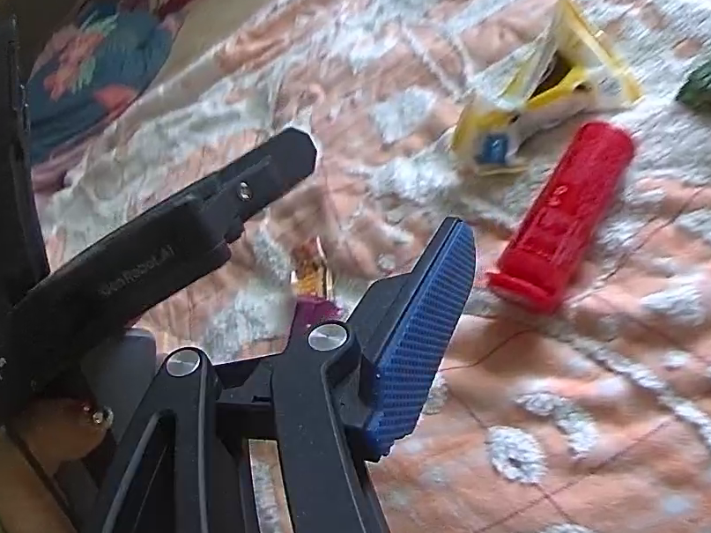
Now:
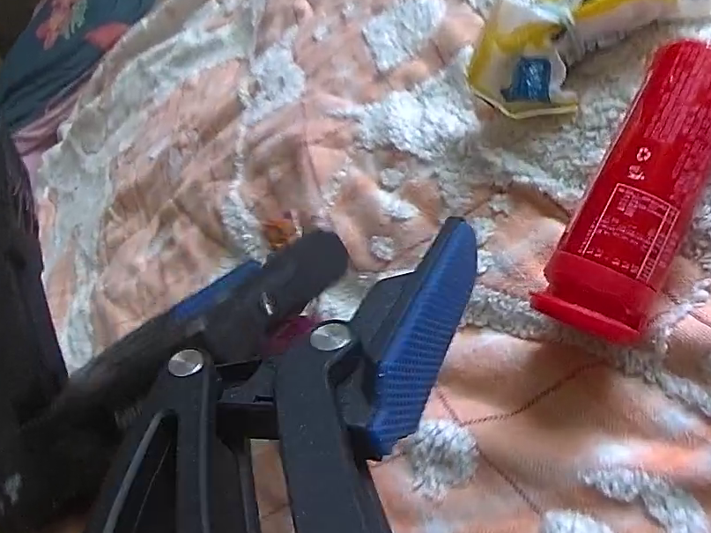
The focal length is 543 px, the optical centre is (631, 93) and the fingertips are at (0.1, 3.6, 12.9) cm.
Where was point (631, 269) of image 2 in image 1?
[548, 256]
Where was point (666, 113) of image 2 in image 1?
[576, 165]
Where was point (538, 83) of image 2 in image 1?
[499, 151]
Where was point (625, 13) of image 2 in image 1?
[561, 105]
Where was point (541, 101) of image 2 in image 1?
[501, 164]
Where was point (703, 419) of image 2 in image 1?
[596, 363]
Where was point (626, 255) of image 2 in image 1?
[546, 248]
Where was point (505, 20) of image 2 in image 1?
[478, 108]
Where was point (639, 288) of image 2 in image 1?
[553, 268]
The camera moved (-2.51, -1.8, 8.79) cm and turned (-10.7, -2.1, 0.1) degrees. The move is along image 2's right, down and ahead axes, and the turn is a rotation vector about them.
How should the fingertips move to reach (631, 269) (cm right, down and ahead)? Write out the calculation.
Same point in image 1: (548, 256)
Lens distortion: small
Without the rotation = (548, 256) rotated by (10.7, 2.1, -0.1) degrees = (571, 150)
Shift in y = 150 - 269 = -119 px
Pixels from centre = 150 - 93 = 57 px
Depth = (focal length * move down - pixels from centre * move ahead) / shift = (543 * (-1.8) - 57 * 8.79) / (-119) = (-977.4 - 501.03) / (-119) = -1478.43 / (-119) = 12.4 cm
Right of the camera ≈ 0.0 cm
Down from the camera ≈ 4.2 cm
Offset = (right, down, depth) - fingertips = (0.0, 4.2, 12.4) - (0.1, 3.6, 12.9) = (-0.1, 0.6, -0.5) cm
Between the fingers? yes
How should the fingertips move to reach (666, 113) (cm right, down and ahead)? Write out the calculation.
Same point in image 1: (576, 165)
Lens distortion: small
Without the rotation = (576, 165) rotated by (10.7, 2.1, -0.1) degrees = (596, 63)
Shift in x = 596 - 666 = -70 px
Pixels from centre = 596 - 631 = -35 px
Depth = (focal length * move right - pixels from centre * move ahead) / shift = (543 * (-2.51) - (-35) * 8.79) / (-70) = (-1362.93 - (-307.65)) / (-70) = -1055.28 / (-70) = 15.1 cm
Right of the camera = (x - centre x) * depth / focal length = (666 - 631) * 15.1 / 543 = 1.0 cm
Down from the camera = (y - centre y) * depth / focal length = (113 - 93) * 15.1 / 543 = 0.6 cm
Offset = (right, down, depth) - fingertips = (1.0, 0.6, 15.1) - (0.1, 3.6, 12.9) = (0.9, -3.0, 2.2) cm
Between the fingers? no
